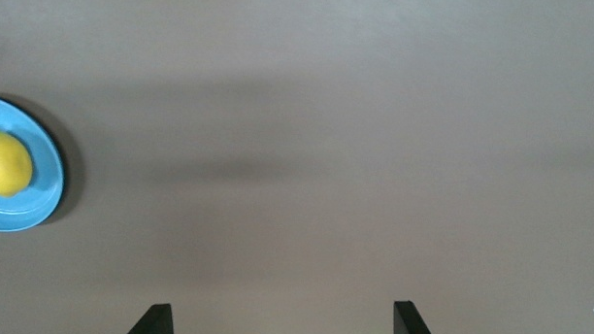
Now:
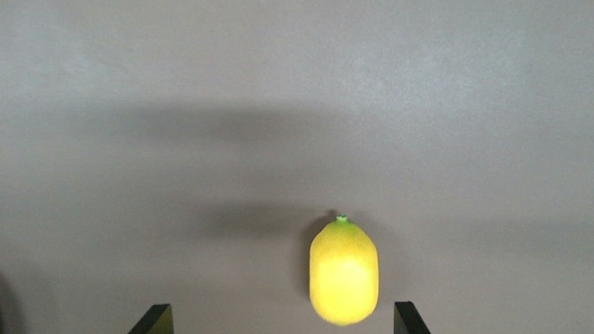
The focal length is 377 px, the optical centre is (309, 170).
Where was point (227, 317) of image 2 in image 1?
[231, 137]
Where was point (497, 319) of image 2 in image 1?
[419, 120]
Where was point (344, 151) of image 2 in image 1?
[302, 2]
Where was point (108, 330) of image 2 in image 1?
[146, 157]
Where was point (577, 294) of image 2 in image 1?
[472, 96]
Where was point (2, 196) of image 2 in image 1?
[55, 60]
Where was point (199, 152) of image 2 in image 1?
[198, 11]
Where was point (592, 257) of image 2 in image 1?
[480, 68]
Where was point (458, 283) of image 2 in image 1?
[390, 95]
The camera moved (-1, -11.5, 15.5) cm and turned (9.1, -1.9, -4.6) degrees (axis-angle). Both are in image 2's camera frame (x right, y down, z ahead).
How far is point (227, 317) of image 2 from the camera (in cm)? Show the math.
Same point in image 1: (231, 137)
Lens distortion: small
With the camera's turn undone = (231, 137) rotated by (-9.1, 1.9, 4.6) degrees = (245, 191)
Disparity in y = 191 - 317 = -126 px
Pixels from centre = 191 - 170 = 21 px
Depth = (focal length · move down - pixels from centre · move ahead) / disparity = (377 · (-11.5) - 21 · 15.5) / (-126) = (-4335.5 - 325.5) / (-126) = -4661 / (-126) = 37.0 cm
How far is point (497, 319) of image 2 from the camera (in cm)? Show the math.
Same point in image 1: (419, 120)
Lens distortion: small
With the camera's turn undone = (419, 120) rotated by (-9.1, 1.9, 4.6) degrees = (433, 189)
Disparity in y = 189 - 319 = -130 px
Pixels from centre = 189 - 170 = 19 px
Depth = (focal length · move down - pixels from centre · move ahead) / disparity = (377 · (-11.5) - 19 · 15.5) / (-130) = (-4335.5 - 294.5) / (-130) = -4630 / (-130) = 35.6 cm
